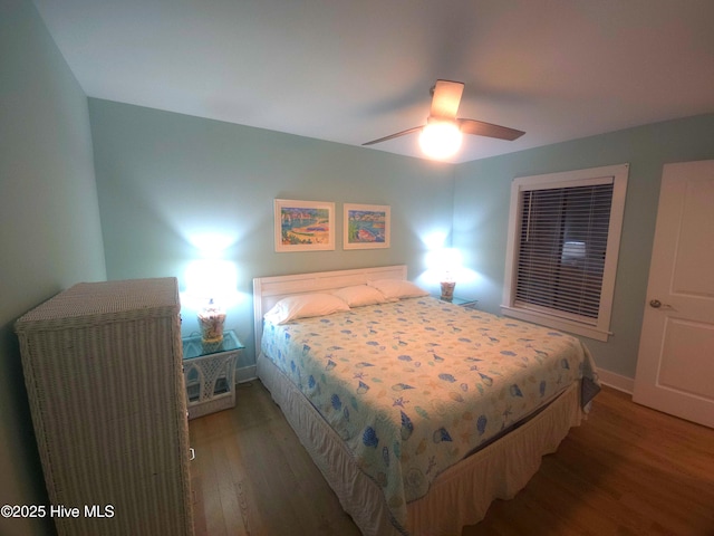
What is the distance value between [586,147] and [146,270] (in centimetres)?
431

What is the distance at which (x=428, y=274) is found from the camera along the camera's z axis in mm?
4254

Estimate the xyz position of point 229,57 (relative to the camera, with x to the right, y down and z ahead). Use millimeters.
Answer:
(-713, -1173, 1625)

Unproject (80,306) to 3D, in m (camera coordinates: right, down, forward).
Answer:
(-0.87, 0.12, 0.91)

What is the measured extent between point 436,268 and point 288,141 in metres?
2.66

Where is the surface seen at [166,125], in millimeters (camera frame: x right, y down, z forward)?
(-1565, -1171, 2396)

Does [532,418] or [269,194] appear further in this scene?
[269,194]

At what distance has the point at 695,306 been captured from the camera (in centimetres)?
238

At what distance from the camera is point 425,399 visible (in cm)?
145

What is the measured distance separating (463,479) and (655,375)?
2386 millimetres

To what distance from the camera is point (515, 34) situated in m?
1.40

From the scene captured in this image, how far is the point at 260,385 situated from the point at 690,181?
4146 millimetres

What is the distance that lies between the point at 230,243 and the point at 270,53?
1675 millimetres

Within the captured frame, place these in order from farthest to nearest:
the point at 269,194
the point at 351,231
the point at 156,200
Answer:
the point at 351,231 > the point at 269,194 > the point at 156,200

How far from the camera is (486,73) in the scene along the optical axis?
1.75m

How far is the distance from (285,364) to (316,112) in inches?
80.7

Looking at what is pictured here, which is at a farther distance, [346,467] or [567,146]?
[567,146]

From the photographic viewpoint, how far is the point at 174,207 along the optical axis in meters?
2.49

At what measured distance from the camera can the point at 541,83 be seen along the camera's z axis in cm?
186

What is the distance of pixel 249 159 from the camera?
276 cm

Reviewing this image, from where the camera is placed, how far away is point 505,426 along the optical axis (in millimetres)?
1644

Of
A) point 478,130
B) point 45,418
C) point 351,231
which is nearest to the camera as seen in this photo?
point 45,418

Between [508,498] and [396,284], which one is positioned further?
[396,284]
